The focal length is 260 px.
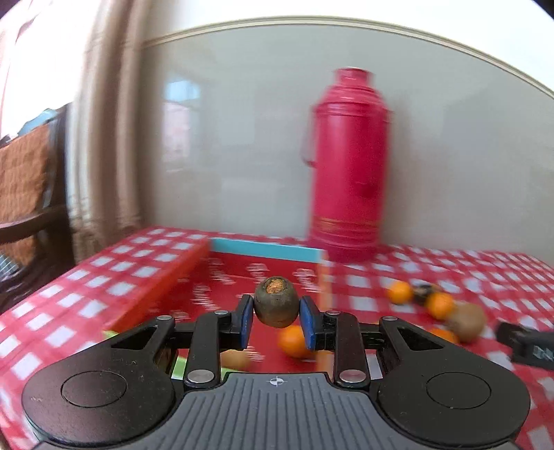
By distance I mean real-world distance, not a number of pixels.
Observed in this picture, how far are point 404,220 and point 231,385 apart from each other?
0.609 m

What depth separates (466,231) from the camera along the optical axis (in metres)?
0.545

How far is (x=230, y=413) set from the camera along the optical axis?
4.7cm

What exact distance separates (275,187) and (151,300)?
43.0 centimetres

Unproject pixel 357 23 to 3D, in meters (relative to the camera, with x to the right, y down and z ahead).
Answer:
(0.196, -0.525, 0.445)

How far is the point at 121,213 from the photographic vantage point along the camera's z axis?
0.601 m

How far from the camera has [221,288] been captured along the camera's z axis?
0.355 meters

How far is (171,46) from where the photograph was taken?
1.732 ft

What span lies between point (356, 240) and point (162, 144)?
54.1 centimetres

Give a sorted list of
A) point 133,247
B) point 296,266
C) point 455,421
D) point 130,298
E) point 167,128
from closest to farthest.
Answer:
1. point 455,421
2. point 130,298
3. point 296,266
4. point 133,247
5. point 167,128

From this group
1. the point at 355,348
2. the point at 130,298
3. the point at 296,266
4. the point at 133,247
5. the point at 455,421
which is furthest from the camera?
the point at 133,247

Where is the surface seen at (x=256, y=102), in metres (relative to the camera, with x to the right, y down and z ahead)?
(-0.048, -0.322, 0.549)

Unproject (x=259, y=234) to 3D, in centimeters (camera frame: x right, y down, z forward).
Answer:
(-4.3, -0.9, 63.9)

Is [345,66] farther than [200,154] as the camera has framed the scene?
No

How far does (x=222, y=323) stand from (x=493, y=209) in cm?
74.5

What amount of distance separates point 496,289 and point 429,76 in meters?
0.504

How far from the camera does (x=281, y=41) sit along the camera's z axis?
49.3cm

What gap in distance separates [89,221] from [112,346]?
62.7 centimetres

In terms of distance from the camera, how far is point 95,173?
20.27 inches

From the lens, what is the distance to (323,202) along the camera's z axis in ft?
1.503

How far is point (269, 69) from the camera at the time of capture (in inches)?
20.49

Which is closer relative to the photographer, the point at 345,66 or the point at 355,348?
the point at 355,348

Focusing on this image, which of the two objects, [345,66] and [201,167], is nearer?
[345,66]
